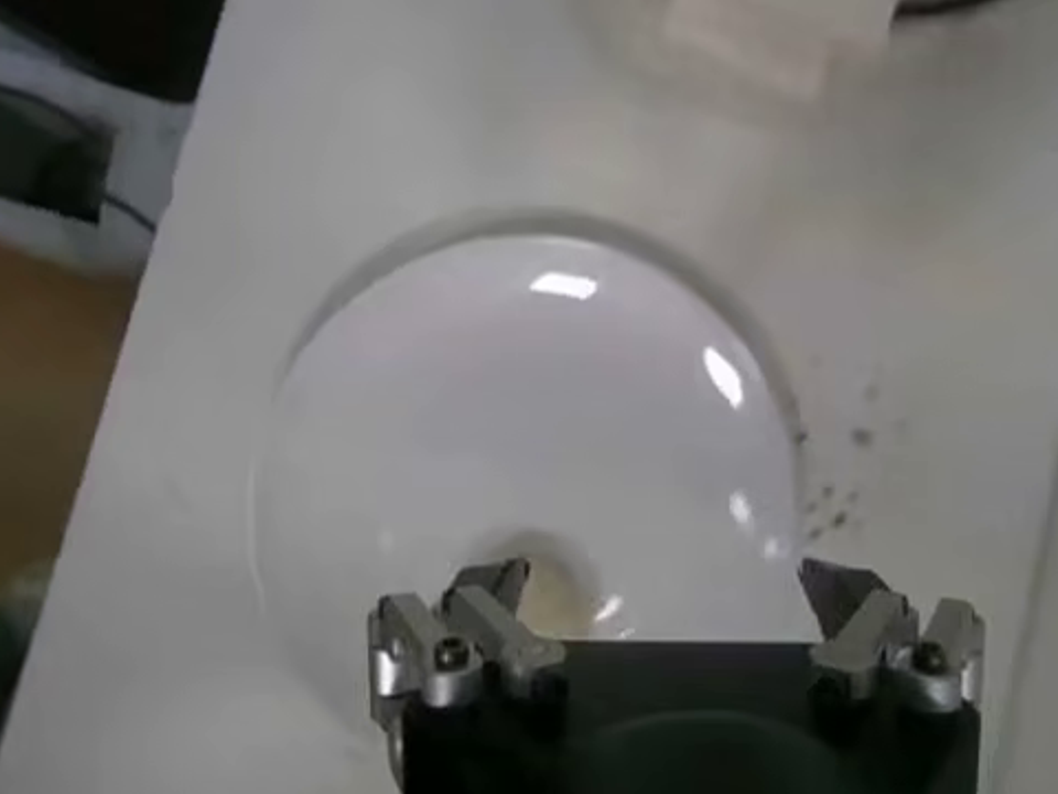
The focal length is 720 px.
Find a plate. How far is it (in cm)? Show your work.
Pixel: (512, 411)
Edge pixels: (260, 482), (779, 424)
Size in pixels = sqrt((779 - 260)^2 + (482 - 424)^2) = 522 px
Physical size ≈ 30.0 cm
Distance = focal length * physical size / size in pixels = 720 * 30.0 / 522 = 41.4 cm
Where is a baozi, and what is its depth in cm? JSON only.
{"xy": [545, 585], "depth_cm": 43.3}
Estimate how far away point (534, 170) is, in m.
0.438
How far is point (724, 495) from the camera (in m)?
0.445
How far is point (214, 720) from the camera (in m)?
0.406
